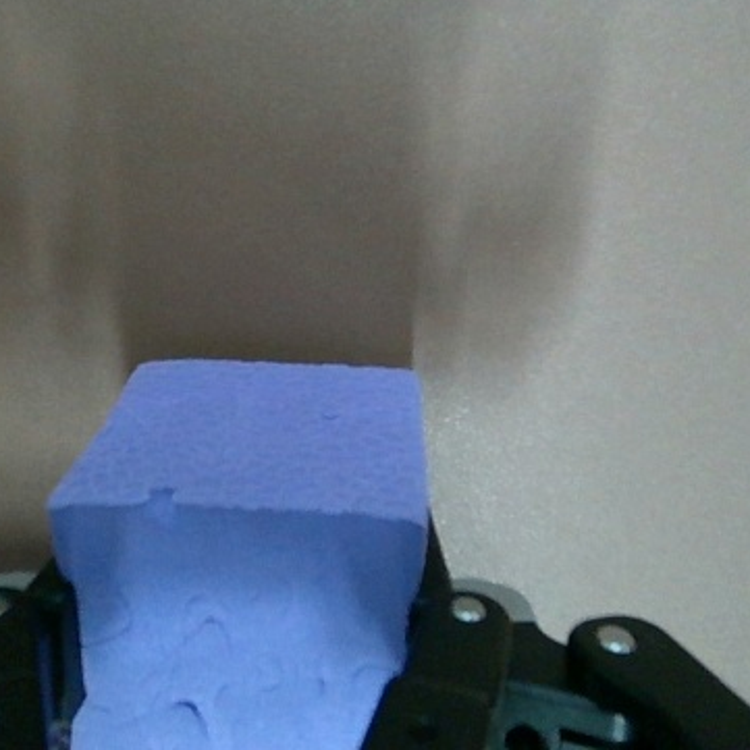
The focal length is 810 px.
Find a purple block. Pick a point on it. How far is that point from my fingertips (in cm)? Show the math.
Where the fingertips would meet: pixel (261, 564), depth ≈ 16.4 cm
Purple block: pixel (237, 522), depth ≈ 11.6 cm
Forward = object depth - fingertip depth = 11.6 - 16.4 = -4.8 cm
Right of the fingertips ≈ 0.0 cm
Down from the fingertips ≈ -2.4 cm
Total distance = √(forward² + right² + down²) = √((-4.8)² + 0.0² + (-2.4)²) = 5.4 cm
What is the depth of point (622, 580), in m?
0.186
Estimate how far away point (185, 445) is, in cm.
13.2
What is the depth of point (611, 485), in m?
0.181
